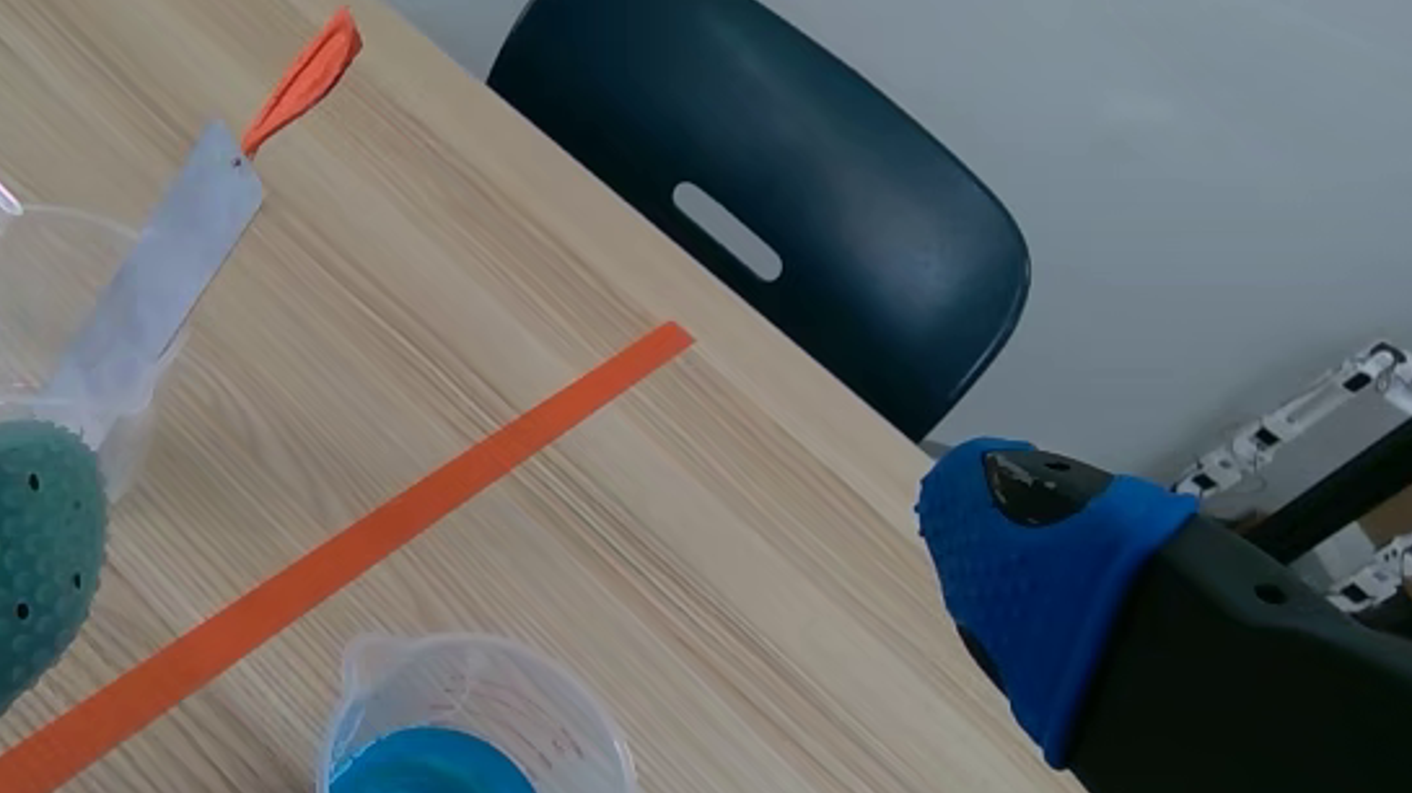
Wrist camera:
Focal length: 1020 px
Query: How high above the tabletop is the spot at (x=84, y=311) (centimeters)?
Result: about 4.9 centimeters
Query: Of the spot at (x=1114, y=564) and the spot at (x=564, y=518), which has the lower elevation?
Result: the spot at (x=564, y=518)
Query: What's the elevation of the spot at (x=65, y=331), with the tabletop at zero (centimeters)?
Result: about 3.3 centimeters
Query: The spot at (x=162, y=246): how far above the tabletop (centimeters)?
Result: about 9.7 centimeters
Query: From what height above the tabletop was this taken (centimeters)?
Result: about 36.1 centimeters
